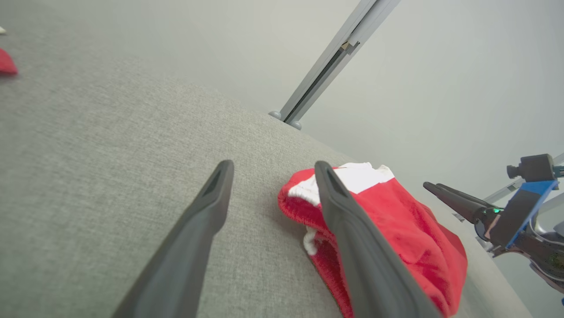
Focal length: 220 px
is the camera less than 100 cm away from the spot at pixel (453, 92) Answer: yes
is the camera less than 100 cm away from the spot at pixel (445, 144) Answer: yes
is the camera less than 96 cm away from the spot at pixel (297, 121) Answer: yes
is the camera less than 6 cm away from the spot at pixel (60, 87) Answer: no
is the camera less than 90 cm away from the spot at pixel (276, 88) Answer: yes
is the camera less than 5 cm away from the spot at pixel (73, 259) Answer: no
